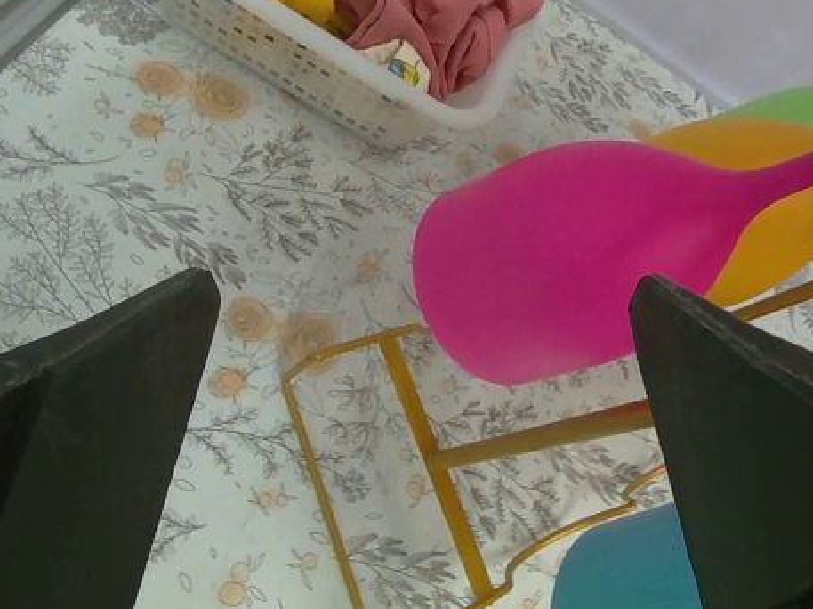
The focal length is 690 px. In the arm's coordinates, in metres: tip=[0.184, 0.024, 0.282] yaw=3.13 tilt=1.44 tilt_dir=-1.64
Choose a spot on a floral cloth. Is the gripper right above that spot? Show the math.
Floral cloth: at (121, 159)
Where the gripper would land: (194, 485)
Gap right in the image ≈ -0.077 m
Gap up in the image ≈ 0.183 m
Image right, in the arm's axes = (cos(yaw), sin(yaw)) = (cos(3.13), sin(3.13)) = (-1.000, 0.012)
Image up, in the arm's axes = (-sin(yaw), cos(yaw)) = (-0.012, -1.000)
Move = gap right × image right + gap up × image up = -0.077 × (-1.000, 0.012) + 0.183 × (-0.012, -1.000) = (0.075, -0.184) m
Goal = tip + move = (0.184, 0.024) + (0.075, -0.184) = (0.259, -0.160) m
Length of the move = √(0.075² + (-0.184)²) = 0.199 m
Lined up (within 0.02 m)? 0.199 ≥ 0.02, so no
